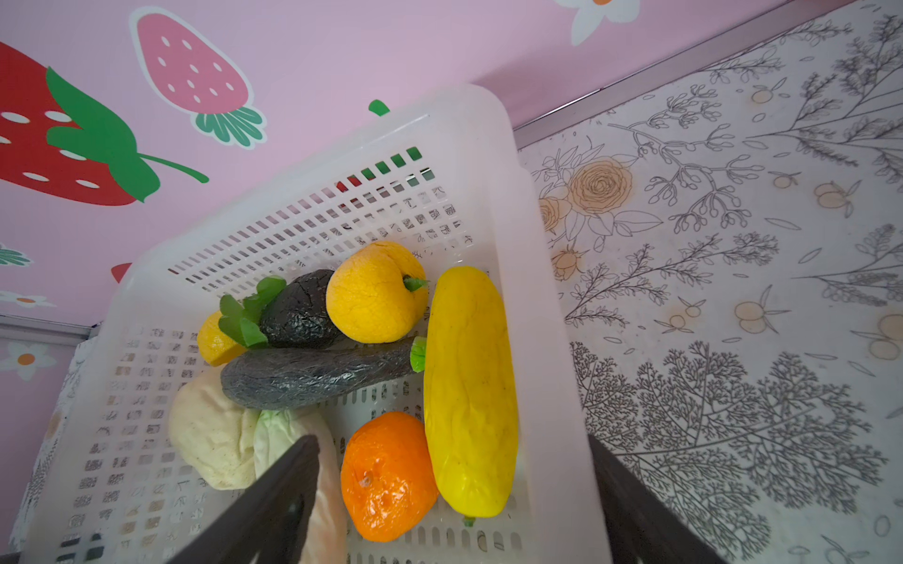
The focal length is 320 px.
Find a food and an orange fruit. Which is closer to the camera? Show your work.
Food: at (377, 294), depth ≈ 19.6 cm
Orange fruit: at (390, 492), depth ≈ 16.5 cm
Comparison: 16.5 < 19.6
Closer: orange fruit
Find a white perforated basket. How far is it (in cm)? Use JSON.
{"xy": [424, 183], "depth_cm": 19.5}
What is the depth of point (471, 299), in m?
0.177
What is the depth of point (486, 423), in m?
0.150
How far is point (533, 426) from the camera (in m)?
0.091
